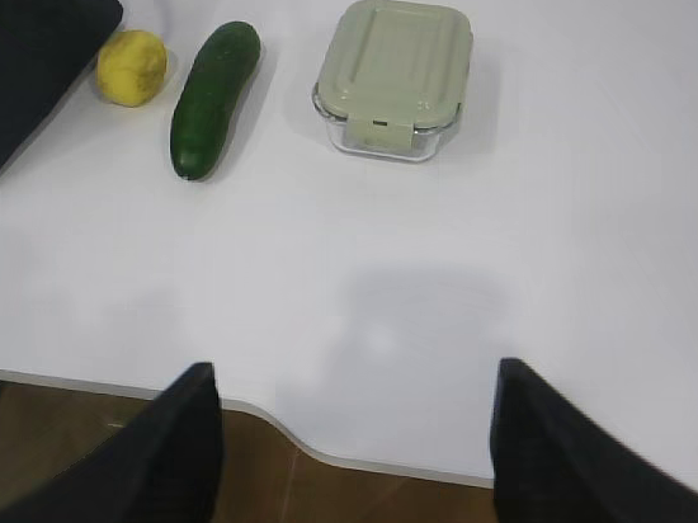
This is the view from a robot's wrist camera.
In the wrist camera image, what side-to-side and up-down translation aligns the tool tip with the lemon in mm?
Left 161 millimeters, then up 22 millimeters.
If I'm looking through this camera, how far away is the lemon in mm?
480 millimeters.
